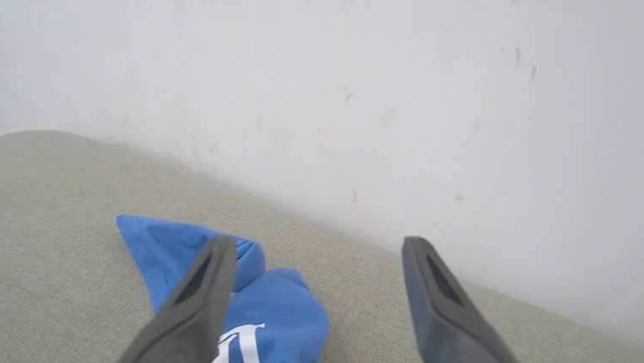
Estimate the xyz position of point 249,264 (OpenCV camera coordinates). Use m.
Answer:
(-0.053, 0.060, 0.303)

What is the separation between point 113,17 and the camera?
2.038 ft

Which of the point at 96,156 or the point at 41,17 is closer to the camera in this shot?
the point at 96,156

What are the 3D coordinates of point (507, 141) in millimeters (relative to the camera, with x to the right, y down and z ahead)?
(190, -40, 434)

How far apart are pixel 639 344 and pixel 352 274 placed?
0.346 meters

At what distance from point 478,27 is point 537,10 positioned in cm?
5.1

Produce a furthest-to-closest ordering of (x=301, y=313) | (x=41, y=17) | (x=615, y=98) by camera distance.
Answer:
(x=41, y=17)
(x=615, y=98)
(x=301, y=313)

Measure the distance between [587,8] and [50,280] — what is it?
1.657 ft

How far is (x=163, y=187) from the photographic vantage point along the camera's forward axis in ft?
1.690

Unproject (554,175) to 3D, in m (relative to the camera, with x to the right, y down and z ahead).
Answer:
(0.236, -0.007, 0.425)

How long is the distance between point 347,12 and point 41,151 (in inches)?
17.41

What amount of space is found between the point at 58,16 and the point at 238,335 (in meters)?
0.657

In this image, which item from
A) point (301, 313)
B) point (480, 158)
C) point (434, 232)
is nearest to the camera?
point (301, 313)

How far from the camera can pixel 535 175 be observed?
17.07 inches

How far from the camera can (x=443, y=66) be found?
436mm

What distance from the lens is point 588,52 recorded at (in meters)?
0.373

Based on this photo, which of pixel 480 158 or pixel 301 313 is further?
pixel 480 158

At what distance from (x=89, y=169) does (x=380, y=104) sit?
36.7 cm

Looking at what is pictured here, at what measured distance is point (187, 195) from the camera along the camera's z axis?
50.2 cm

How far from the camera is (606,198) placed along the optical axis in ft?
1.343

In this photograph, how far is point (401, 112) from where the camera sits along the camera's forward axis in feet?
1.557

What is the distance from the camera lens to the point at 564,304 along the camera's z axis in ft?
1.543

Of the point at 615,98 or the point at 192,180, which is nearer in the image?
the point at 615,98
